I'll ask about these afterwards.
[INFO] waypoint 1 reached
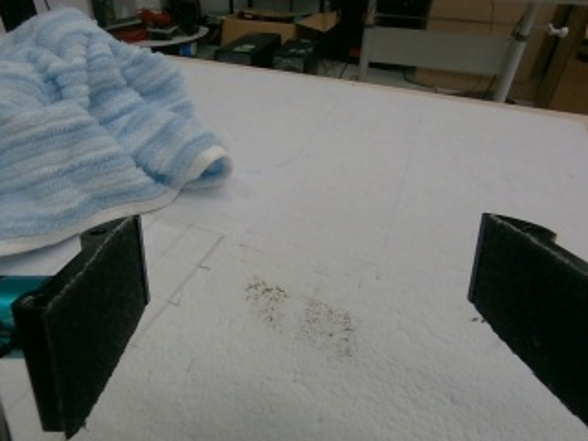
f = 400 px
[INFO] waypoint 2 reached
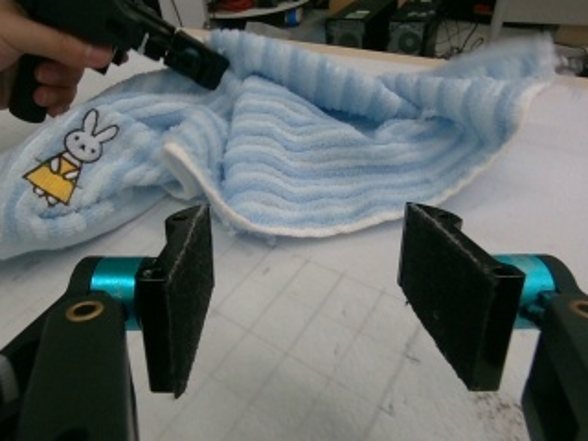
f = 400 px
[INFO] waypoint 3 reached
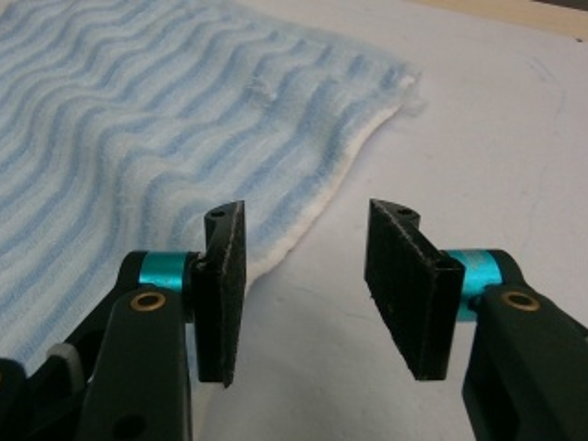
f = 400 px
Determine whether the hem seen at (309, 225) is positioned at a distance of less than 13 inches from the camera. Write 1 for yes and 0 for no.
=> 1
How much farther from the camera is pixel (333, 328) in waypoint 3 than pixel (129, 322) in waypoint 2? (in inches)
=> 2.3 inches
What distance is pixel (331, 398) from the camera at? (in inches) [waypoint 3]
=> 4.8 inches
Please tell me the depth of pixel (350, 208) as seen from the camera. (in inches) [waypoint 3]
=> 6.3 inches
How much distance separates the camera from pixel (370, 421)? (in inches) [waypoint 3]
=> 4.6 inches
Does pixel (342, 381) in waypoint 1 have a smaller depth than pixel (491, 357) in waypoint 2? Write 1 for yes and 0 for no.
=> 0
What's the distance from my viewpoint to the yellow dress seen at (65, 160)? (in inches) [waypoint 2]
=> 8.3 inches
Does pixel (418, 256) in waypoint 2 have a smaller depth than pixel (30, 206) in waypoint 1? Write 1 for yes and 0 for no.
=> 1
